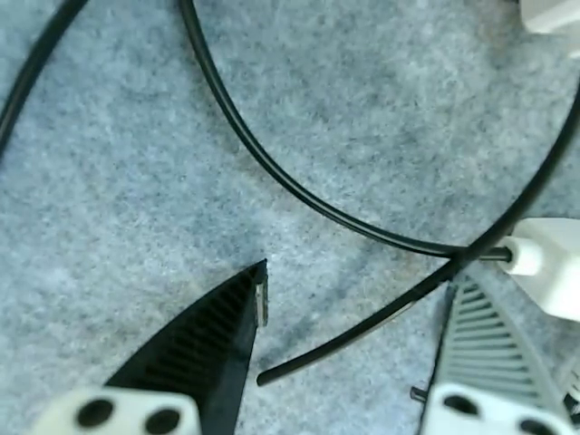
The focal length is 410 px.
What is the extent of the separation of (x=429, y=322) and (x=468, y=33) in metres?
0.088

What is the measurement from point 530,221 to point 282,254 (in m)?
0.074

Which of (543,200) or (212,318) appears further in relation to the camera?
(543,200)

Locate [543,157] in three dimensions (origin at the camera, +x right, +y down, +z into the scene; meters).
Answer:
(0.075, -0.018, 0.122)

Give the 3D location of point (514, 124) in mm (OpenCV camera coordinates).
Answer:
(65, -27, 118)

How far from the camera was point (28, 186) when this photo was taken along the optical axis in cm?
11.2

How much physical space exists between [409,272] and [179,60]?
9.1 centimetres

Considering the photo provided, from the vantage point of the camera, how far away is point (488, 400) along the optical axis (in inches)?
2.89

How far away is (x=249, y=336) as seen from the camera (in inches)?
4.20

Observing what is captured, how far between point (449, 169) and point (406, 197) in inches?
0.57

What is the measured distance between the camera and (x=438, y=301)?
0.437 ft

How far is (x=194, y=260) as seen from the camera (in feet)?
0.403

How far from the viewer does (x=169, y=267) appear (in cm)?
12.3

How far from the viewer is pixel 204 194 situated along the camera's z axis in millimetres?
117

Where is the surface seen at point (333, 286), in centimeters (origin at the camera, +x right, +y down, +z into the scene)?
(1.4, 2.2, 12.9)

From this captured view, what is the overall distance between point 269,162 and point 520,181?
76 millimetres

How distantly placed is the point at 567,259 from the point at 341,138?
6.6cm

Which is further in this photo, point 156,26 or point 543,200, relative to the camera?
point 543,200

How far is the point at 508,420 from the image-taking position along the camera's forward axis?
69 mm

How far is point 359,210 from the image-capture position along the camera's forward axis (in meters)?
0.122
